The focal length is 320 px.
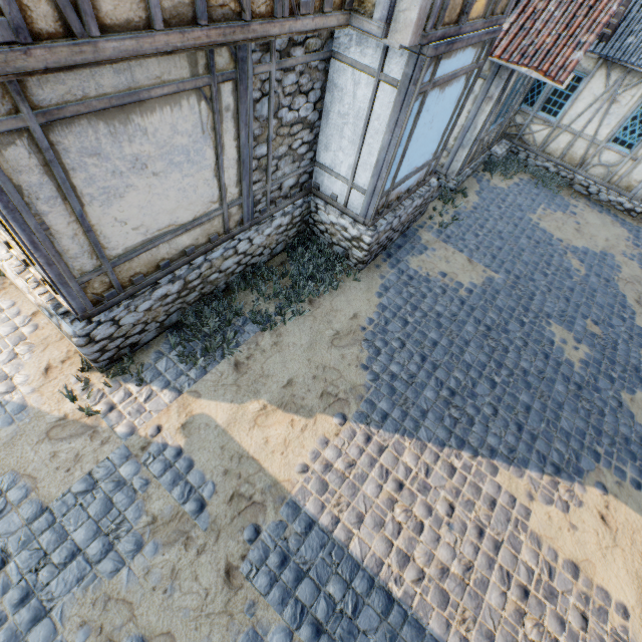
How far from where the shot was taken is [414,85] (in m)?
4.68

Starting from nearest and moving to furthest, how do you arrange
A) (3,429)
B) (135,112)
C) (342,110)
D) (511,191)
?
1. (135,112)
2. (3,429)
3. (342,110)
4. (511,191)

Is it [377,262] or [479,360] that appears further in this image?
[377,262]

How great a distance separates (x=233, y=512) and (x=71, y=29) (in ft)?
16.6

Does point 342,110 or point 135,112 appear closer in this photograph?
point 135,112

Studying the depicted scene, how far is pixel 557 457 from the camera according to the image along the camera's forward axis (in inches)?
216

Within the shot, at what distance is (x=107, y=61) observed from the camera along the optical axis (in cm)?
254

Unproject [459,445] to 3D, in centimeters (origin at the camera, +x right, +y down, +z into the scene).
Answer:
(231, 207, 533)

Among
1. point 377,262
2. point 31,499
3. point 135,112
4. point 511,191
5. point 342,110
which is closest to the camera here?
point 135,112

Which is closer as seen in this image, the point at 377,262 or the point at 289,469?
the point at 289,469

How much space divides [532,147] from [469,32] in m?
8.79

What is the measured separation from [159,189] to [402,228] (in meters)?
5.68

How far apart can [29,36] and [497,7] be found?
676cm

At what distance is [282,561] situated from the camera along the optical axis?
160 inches

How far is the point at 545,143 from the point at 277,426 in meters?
13.5

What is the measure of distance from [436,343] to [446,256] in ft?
9.26

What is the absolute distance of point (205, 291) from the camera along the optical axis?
588cm

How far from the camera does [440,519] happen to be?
4648mm

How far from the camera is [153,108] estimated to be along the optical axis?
11.6ft

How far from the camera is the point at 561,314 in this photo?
761cm

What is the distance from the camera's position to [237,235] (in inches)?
233

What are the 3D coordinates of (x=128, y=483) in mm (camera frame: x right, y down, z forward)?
(-2564, 2163, 4285)

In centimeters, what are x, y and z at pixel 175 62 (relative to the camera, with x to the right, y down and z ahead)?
(-156, -276, 342)
